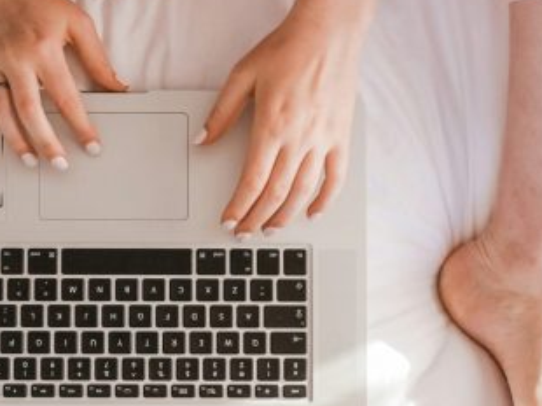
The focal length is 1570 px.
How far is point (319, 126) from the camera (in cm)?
106.3
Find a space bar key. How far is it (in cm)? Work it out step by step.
Position in the image: (126, 261)
Edge pixels: (62, 261), (191, 261)
Size in the image = 191 − 62 = 129 px
Physical size ≈ 9.0 cm
Distance from the camera = focal length × physical size ÷ size in the image = 1570 × 9.0 ÷ 129 = 109.5 cm
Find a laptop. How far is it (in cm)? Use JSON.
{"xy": [98, 354], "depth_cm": 108.9}
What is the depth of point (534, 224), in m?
1.114
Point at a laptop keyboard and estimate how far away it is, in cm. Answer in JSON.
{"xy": [112, 324], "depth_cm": 108.9}
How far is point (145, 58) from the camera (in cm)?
112.9
